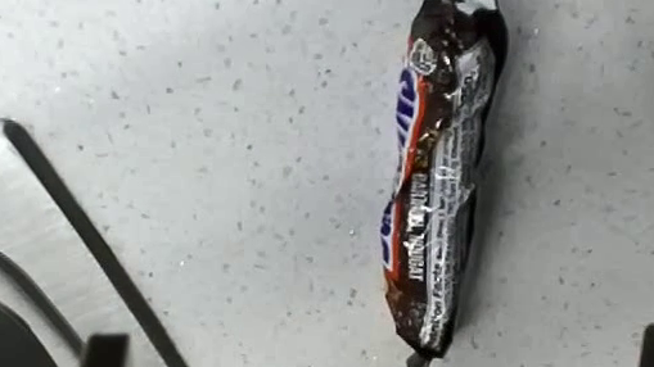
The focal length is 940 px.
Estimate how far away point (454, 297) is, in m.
0.336
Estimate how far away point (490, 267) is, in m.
0.359
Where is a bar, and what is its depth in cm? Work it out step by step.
Pixel: (440, 181)
Opposite edges: (396, 174), (479, 189)
Span in pixels = sqrt((479 - 396)**2 + (189 - 174)**2) = 84 px
Physical span ~ 3.0 cm
Depth = focal length * physical span / span in pixels = 940 * 3.0 / 84 = 33.6 cm
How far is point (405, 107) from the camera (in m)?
0.321
